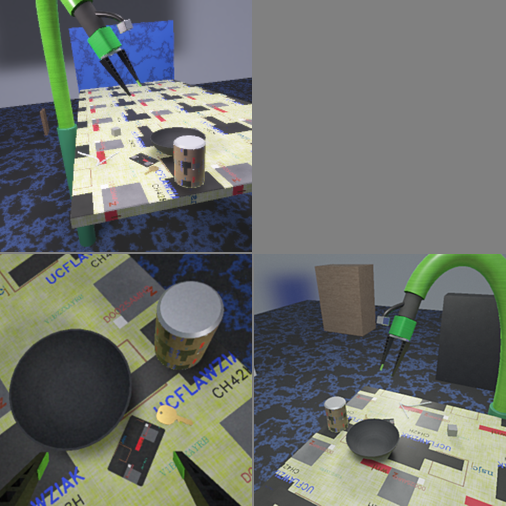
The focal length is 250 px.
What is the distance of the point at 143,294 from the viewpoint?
433 mm

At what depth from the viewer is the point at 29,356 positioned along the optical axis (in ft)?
1.199

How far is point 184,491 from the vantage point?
0.335 meters

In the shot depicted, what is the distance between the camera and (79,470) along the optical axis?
1.158 feet

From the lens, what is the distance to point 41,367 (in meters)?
0.384

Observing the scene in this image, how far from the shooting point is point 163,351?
0.349 metres

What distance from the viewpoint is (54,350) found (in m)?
0.384
